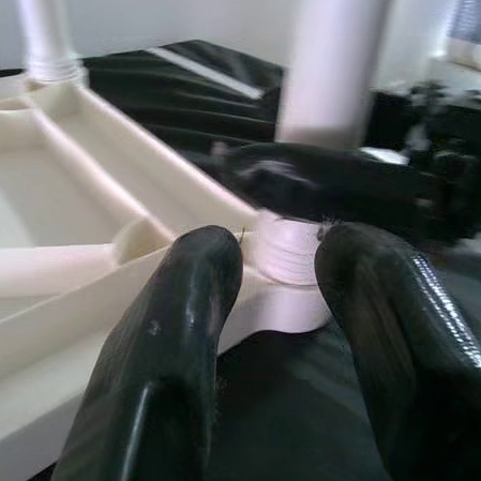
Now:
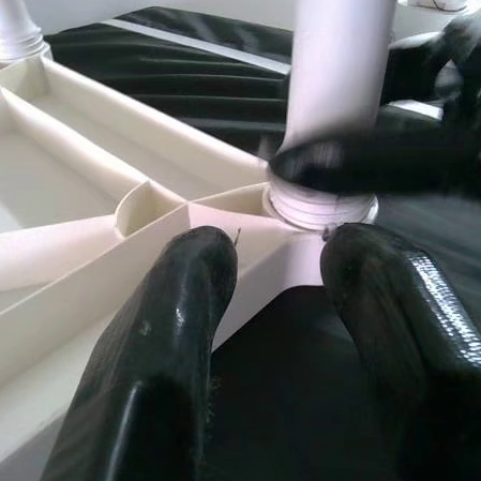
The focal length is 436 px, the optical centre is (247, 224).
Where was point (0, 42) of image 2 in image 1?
[40, 65]
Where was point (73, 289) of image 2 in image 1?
[62, 309]
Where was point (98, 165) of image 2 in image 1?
[107, 193]
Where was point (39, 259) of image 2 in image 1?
[38, 275]
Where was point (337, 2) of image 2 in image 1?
[324, 91]
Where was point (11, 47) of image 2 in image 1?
[49, 70]
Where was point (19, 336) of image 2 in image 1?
[7, 346]
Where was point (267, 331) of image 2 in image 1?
[236, 372]
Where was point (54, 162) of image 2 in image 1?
[70, 183]
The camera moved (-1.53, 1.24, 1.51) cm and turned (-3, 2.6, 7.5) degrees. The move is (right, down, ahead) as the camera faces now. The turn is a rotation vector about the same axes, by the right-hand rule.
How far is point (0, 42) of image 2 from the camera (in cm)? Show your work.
Same point in image 1: (40, 65)
Lens distortion: small
Corrected for the turn = (40, 65) rotated by (3, -2.6, -7.5) degrees = (-11, 66)
Shift in y = 66 - 42 = 24 px
Pixels from centre = 66 - 224 = -158 px
Depth = (focal length · move down - pixels from centre · move ahead) / shift = (436 · 1.24 - (-158) · 1.51) / 24 = (540.64 - (-238.58)) / 24 = 779.22 / 24 = 32.5 cm
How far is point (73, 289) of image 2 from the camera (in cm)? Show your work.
Same point in image 1: (62, 309)
Lens distortion: small
Corrected for the turn = (62, 309) rotated by (3, -2.6, -7.5) degrees = (52, 312)
Shift in y = 312 - 289 = 23 px
Pixels from centre = 312 - 224 = 88 px
Depth = (focal length · move down - pixels from centre · move ahead) / shift = (436 · 1.24 - 88 · 1.51) / 23 = (540.64 - 132.88) / 23 = 407.76 / 23 = 17.7 cm
